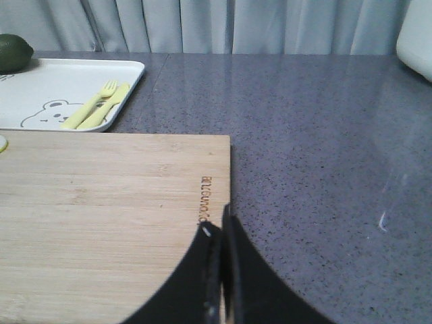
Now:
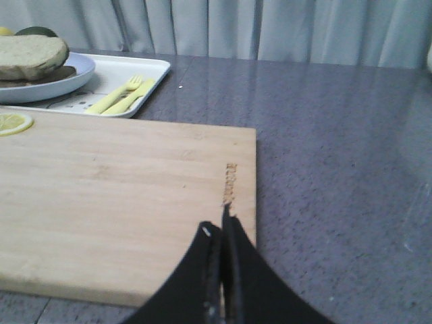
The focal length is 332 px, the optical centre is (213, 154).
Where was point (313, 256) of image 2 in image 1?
[283, 267]
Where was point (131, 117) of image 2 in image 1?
[106, 129]
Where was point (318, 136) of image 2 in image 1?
[290, 137]
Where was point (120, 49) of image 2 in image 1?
[93, 49]
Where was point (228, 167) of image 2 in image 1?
[203, 180]
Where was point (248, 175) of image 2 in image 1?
[222, 189]
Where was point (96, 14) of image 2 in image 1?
[65, 14]
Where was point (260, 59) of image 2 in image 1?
[234, 52]
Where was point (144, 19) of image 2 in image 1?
[114, 17]
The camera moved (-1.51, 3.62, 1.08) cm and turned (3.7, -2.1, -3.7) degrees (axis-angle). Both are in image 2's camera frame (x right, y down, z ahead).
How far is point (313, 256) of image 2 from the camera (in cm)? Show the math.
Same point in image 1: (283, 267)
Lens distortion: small
With the camera's turn undone = (283, 267) rotated by (-3.7, 2.1, 3.7) degrees = (289, 297)
Disparity in y = 297 - 256 = 41 px
Pixels from centre = 297 - 154 = 143 px
Depth = (focal length * move down - pixels from centre * move ahead) / disparity = (332 * 3.62 - 143 * 1.08) / 41 = (1201.84 - 154.44) / 41 = 1047.4 / 41 = 25.5 cm
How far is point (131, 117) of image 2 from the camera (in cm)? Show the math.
Same point in image 1: (106, 129)
Lens distortion: small
With the camera's turn undone = (106, 129) rotated by (-3.7, 2.1, 3.7) degrees = (121, 144)
Disparity in y = 144 - 117 = 27 px
Pixels from centre = 144 - 154 = -10 px
Depth = (focal length * move down - pixels from centre * move ahead) / disparity = (332 * 3.62 - (-10) * 1.08) / 27 = (1201.84 - (-10.8)) / 27 = 1212.64 / 27 = 44.9 cm
